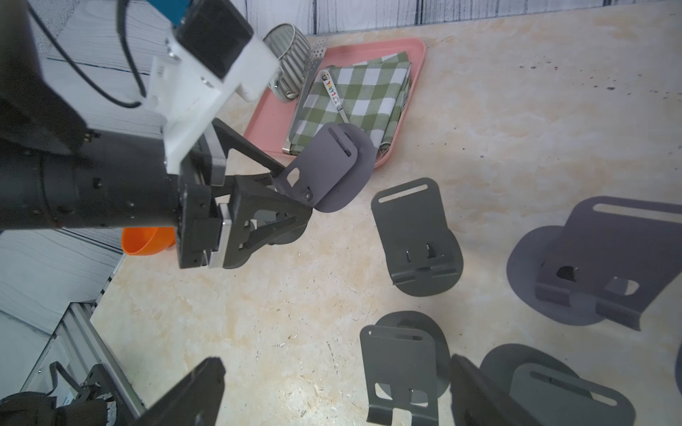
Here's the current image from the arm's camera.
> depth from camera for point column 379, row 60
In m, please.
0.389m
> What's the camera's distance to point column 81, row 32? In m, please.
0.450m
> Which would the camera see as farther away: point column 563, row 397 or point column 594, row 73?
point column 594, row 73
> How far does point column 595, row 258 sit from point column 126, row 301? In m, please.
0.685m
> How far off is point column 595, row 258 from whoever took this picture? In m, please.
0.160m
